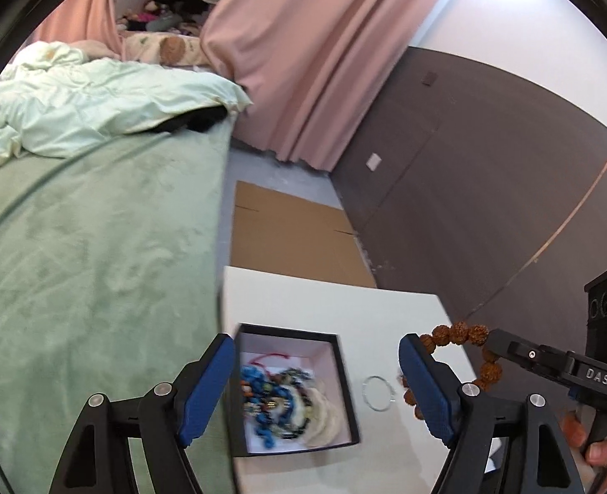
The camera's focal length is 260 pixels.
depth of the point at (174, 133)
A rough figure will do.
Around 53cm

Could you estimate how far the point at (369, 440) is from the camera? A rough figure will do.
Around 23cm

The point at (194, 385) — depth? A rough figure will do.
Around 7cm

I'd like the distance from the camera to the point at (320, 52). A rough figure will do.
Around 118cm

